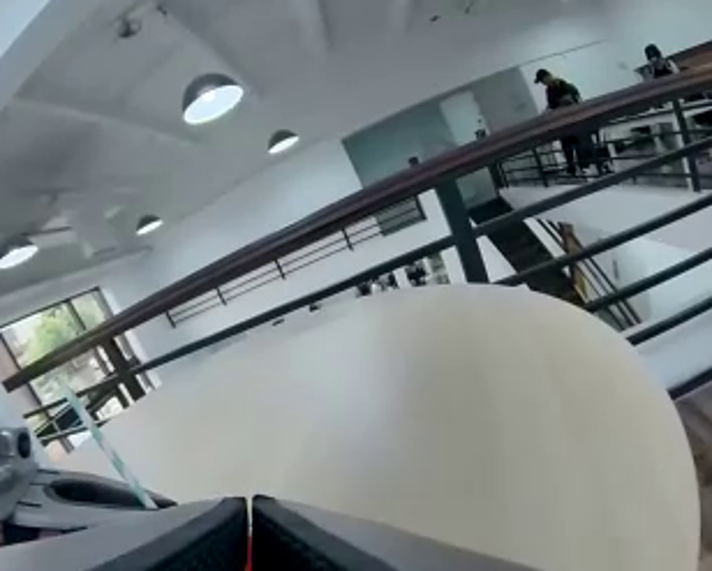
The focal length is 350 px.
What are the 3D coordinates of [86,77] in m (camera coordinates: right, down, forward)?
(-2.612, -2.303, 2.658)

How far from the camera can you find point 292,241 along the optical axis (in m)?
1.024

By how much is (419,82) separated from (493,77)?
4.814 feet

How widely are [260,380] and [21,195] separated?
16.596 feet

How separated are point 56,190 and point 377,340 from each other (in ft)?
17.848

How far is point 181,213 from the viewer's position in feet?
20.338

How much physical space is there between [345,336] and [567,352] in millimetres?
403

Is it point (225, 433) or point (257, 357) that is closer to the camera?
point (225, 433)

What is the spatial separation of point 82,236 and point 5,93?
3295mm

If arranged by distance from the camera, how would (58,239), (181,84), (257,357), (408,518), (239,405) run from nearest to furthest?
(408,518) → (239,405) → (257,357) → (58,239) → (181,84)

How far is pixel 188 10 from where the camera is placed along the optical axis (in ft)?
9.572

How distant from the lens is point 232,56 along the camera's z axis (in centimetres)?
421.5

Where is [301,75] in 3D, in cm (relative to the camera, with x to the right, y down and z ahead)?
(-78.5, -374.8, 575.5)

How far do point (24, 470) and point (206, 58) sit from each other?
4.929m

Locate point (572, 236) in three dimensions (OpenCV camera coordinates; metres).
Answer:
(3.112, -0.717, 4.946)

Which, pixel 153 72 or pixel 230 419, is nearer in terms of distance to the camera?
pixel 230 419

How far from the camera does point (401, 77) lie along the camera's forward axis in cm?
603.5

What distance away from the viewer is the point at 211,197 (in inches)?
244.60

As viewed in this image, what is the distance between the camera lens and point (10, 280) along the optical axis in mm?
3243

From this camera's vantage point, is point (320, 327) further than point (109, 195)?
No

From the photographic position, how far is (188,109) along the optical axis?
2241 millimetres

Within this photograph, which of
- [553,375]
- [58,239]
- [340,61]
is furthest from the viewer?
[340,61]

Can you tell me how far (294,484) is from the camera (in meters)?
0.335
